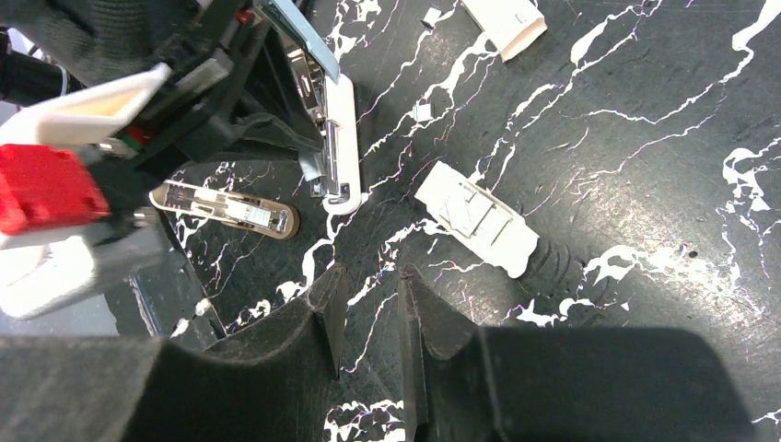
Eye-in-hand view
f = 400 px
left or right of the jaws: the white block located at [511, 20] To reach the white block located at [511, 20], the hand has to go right.
